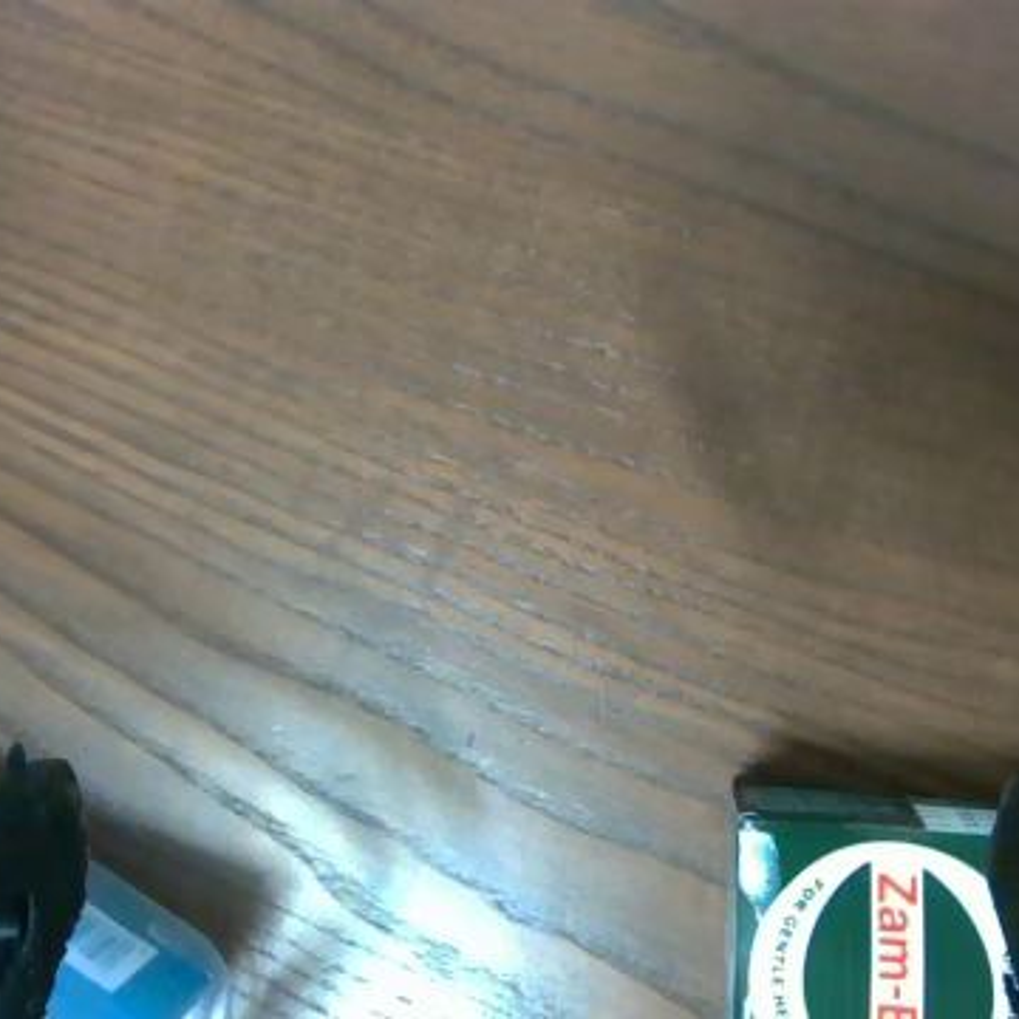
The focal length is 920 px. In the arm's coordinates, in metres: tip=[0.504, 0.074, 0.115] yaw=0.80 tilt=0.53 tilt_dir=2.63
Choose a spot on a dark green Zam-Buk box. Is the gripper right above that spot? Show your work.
Dark green Zam-Buk box: pixel (867, 935)
Where the gripper would land: (613, 694)
Error right in the picture ≈ 0.052 m
Error up in the picture ≈ -0.043 m
Picture right, in the arm's axes = (cos(yaw), sin(yaw)) = (cos(0.80), sin(0.80)) = (0.697, 0.717)
Picture up, in the arm's axes = (-sin(yaw), cos(yaw)) = (-0.717, 0.697)
Move = error right * picture right + error up * picture up = 0.052 * (0.697, 0.717) + (-0.043) * (-0.717, 0.697) = (0.067, 0.007) m
Goal = tip + move = (0.504, 0.074) + (0.067, 0.007) = (0.571, 0.081) m
Distance to move = sqrt(0.067^2 + 0.007^2) = 0.067 m
Lined up (within 0.02 m)? 0.067 >= 0.02, so no
